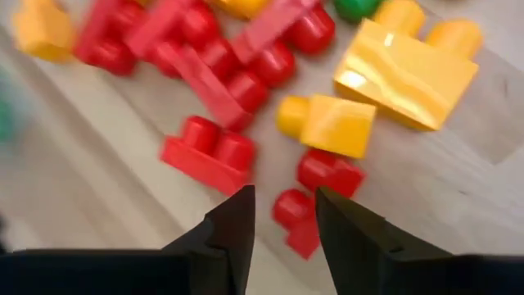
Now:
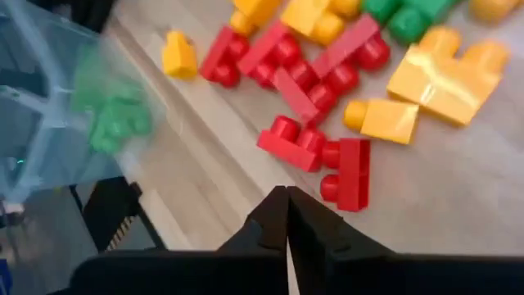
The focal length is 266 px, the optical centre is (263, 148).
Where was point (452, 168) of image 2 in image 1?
[411, 183]
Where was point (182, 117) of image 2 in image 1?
[58, 116]
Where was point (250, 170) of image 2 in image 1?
[156, 189]
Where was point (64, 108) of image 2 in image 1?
out of view
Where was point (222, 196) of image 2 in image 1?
[120, 225]
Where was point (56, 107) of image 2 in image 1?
out of view
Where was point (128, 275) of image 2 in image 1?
on the gripper
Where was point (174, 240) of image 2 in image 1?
hidden
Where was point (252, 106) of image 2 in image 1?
[156, 101]
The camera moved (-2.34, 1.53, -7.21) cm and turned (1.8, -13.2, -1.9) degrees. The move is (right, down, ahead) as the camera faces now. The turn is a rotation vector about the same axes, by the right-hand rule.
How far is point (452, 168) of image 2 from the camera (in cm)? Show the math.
Match in image 1: (411, 183)
Lens distortion: small
With the camera's turn undone = (411, 183) rotated by (-1.8, 13.2, 1.9) degrees = (504, 206)
Shift in x = 504 - 452 = 52 px
Pixels from centre = 504 - 263 = 241 px
Depth = (focal length * move right - pixels from centre * move ahead) / shift = (266 * (-2.34) - 241 * (-7.21)) / 52 = (-622.44 - (-1737.61)) / 52 = 1115.17 / 52 = 21.4 cm
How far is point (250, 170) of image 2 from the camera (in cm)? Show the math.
Match in image 1: (156, 189)
Lens distortion: small
With the camera's turn undone = (156, 189) rotated by (-1.8, 13.2, 1.9) degrees = (221, 192)
Shift in x = 221 - 250 = -29 px
Pixels from centre = 221 - 263 = -42 px
Depth = (focal length * move right - pixels from centre * move ahead) / shift = (266 * (-2.34) - (-42) * (-7.21)) / (-29) = (-622.44 - 302.82) / (-29) = -925.26 / (-29) = 31.9 cm
